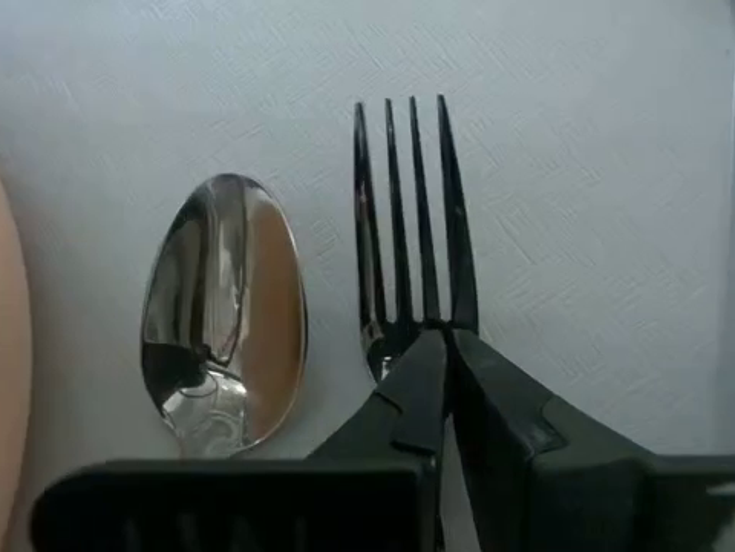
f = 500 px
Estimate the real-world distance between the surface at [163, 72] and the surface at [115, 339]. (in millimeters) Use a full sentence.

The actual distance between the surface at [163, 72] and the surface at [115, 339] is close to 84 mm.

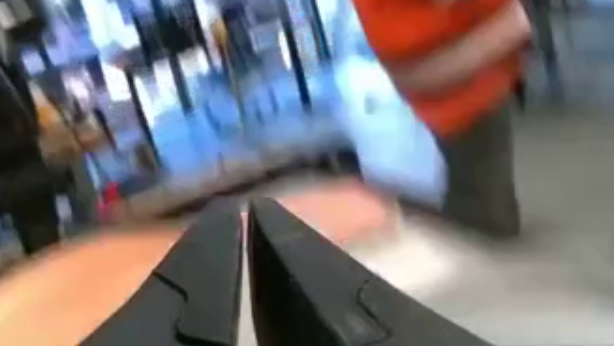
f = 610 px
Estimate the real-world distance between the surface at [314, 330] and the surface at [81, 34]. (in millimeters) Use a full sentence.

The actual distance between the surface at [314, 330] and the surface at [81, 34] is close to 4260 mm.

